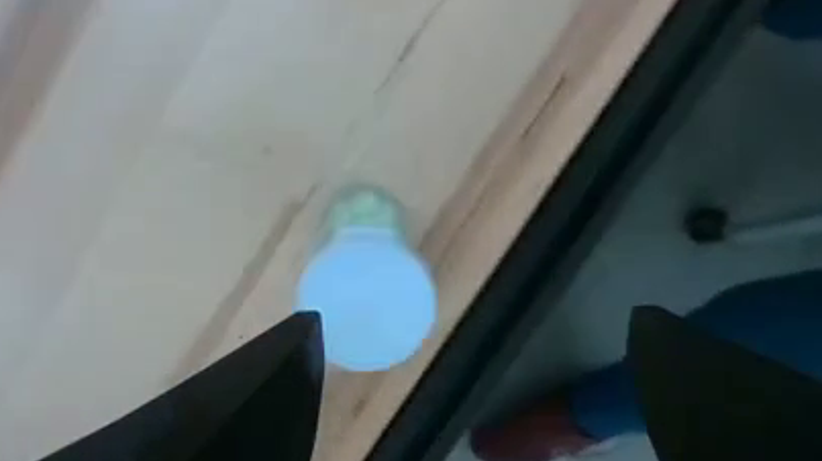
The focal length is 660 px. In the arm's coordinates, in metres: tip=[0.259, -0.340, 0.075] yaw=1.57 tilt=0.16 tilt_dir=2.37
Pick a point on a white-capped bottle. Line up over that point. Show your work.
White-capped bottle: at (364, 288)
Going straight down, the gripper lands at: (416, 226)
Offset right in the picture ≈ -0.017 m
Offset up in the picture ≈ 0.003 m
Picture right, in the arm's axes = (cos(yaw), sin(yaw)) = (cos(1.57), sin(1.57)) = (0.001, 1.000)
Picture up, in the arm's axes = (-sin(yaw), cos(yaw)) = (-1.000, 0.001)
Move = offset right × picture right + offset up × picture up = -0.017 × (0.001, 1.000) + 0.003 × (-1.000, 0.001) = (-0.003, -0.017) m
New position = tip + move = (0.259, -0.340) + (-0.003, -0.017) = (0.256, -0.357) m
Distance to move = √((-0.003)² + (-0.017)²) = 0.017 m
Lined up before moving (within 0.02 m)? 0.017 < 0.02, so yes
